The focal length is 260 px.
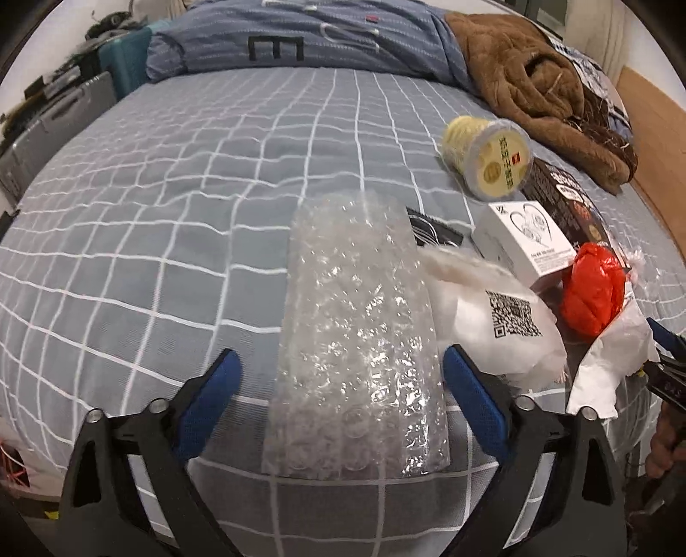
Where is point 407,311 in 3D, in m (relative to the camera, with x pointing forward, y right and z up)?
(0.111, 0.029, -0.013)

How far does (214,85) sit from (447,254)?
2.081 ft

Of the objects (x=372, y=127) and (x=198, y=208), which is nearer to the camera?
(x=198, y=208)

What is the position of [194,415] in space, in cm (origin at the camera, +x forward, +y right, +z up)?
(6.7, -4.7, -4.3)

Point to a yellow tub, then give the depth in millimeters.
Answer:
(492,154), 188 millimeters

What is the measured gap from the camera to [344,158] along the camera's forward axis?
23.4 centimetres

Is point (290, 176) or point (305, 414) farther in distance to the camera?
point (290, 176)

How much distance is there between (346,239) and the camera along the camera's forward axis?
0.432 ft

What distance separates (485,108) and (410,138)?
461 millimetres

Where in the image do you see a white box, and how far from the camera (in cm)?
(527, 239), 15.4 cm

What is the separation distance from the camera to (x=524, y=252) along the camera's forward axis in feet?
0.484

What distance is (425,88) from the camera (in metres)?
0.502

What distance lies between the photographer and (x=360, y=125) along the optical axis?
0.292 metres

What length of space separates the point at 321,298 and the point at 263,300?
41mm

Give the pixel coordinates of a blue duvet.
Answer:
(309, 38)

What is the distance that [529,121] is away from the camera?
42.3 cm

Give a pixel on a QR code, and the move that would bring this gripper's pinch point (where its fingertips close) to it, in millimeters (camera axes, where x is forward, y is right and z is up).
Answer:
(501,330), offset (-30, 72, 13)

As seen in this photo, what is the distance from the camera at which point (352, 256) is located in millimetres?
126

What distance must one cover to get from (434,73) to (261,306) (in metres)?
0.787

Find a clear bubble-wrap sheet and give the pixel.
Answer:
[355, 334]

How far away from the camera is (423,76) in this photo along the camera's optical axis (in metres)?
0.559

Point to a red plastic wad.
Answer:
[593,295]

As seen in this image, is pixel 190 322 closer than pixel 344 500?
No
